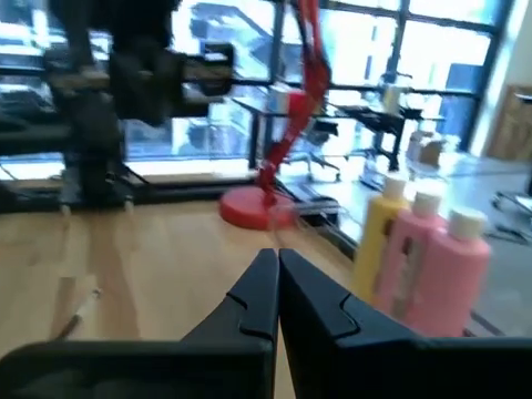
[request] Hey, is the yellow-orange bottle within 20cm of your fingertips right now? Return a boolean.
[reply] False
[request] Hey, is the white cap located at (468, 220) within 50cm of your fingertips right now? Return a boolean.
[reply] True
